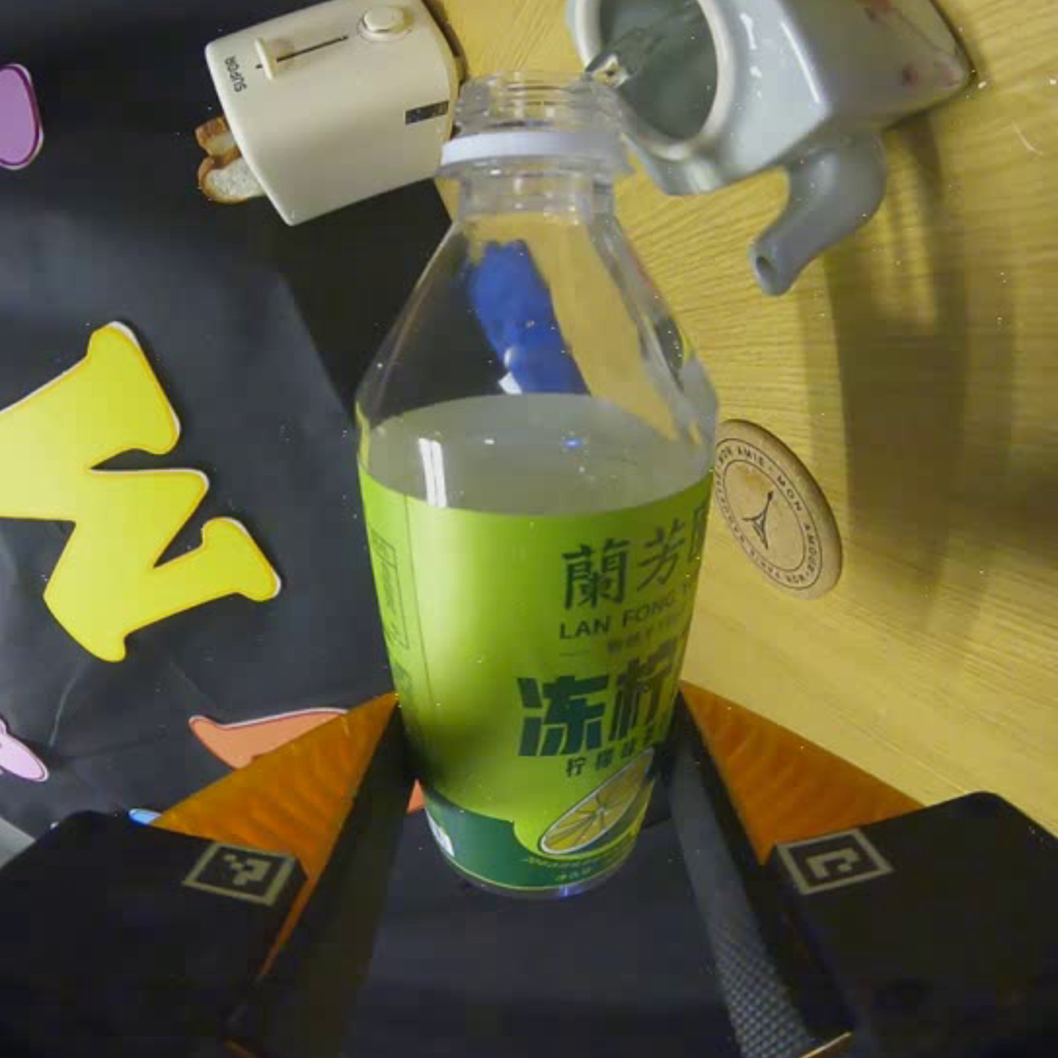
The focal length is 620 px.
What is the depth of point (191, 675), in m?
0.59
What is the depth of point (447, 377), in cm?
8.6
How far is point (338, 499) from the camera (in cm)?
55.5
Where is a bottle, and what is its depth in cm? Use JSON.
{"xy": [532, 402], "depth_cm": 8.3}
